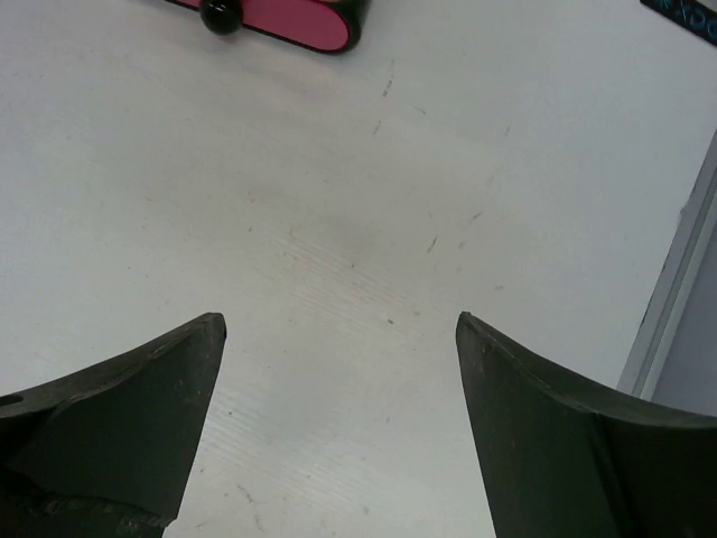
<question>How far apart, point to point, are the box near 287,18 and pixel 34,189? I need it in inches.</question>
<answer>roughly 9 inches</answer>
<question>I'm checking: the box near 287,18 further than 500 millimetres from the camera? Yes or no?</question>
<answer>No.</answer>
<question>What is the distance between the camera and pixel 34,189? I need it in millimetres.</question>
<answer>Around 314 millimetres.</answer>
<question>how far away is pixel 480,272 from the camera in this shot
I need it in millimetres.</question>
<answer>Close to 350 millimetres.</answer>
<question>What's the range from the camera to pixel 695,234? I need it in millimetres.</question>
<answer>Around 390 millimetres.</answer>
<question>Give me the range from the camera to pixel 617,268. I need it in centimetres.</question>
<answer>Depth: 37 centimetres.</answer>
